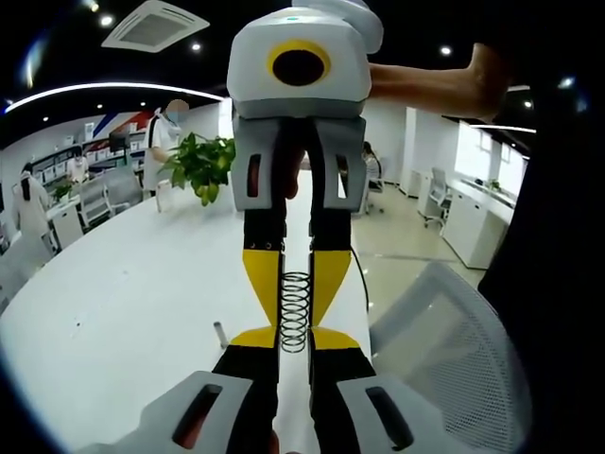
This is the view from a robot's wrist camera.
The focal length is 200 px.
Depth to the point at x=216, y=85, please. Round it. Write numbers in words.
four hundred six centimetres
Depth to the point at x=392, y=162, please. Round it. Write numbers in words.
four hundred sixty-five centimetres
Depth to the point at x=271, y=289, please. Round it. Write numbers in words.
eleven centimetres
